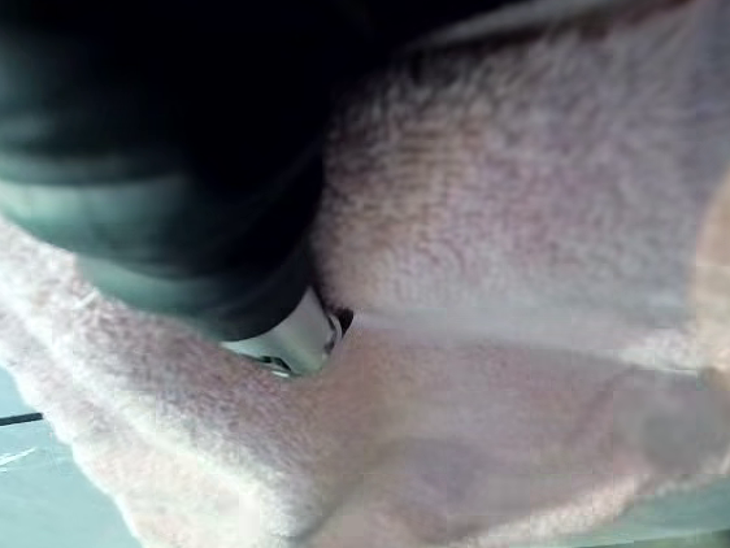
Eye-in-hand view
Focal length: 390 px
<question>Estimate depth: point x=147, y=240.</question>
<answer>Depth: 6.9 centimetres.</answer>
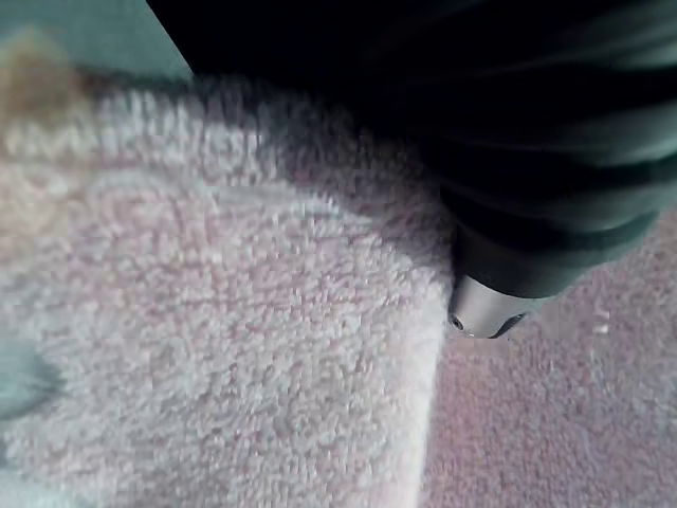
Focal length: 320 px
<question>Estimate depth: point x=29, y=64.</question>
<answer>Depth: 11.7 centimetres.</answer>
